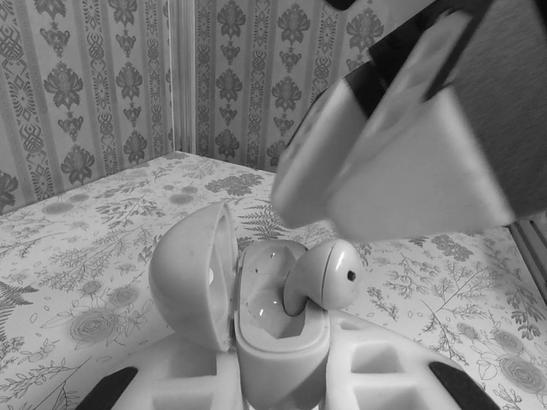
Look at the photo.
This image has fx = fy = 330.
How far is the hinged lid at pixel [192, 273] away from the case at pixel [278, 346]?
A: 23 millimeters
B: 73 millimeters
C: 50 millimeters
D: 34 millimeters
A
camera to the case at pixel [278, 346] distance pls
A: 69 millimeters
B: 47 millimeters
A
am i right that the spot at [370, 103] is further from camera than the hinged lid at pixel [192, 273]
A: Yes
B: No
A
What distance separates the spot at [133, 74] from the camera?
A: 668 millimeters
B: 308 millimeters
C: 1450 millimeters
A
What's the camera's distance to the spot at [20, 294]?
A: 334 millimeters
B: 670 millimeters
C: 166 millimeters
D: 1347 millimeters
A
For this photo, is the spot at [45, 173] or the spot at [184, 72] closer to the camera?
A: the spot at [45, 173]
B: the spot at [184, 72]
A
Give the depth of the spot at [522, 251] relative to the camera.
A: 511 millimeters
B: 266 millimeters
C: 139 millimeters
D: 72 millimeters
A
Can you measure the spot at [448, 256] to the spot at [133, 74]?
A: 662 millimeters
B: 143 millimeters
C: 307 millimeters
A
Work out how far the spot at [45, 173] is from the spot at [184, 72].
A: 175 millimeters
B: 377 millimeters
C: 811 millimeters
B
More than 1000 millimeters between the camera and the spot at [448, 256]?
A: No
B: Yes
A
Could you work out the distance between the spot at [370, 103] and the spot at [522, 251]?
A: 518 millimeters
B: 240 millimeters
A
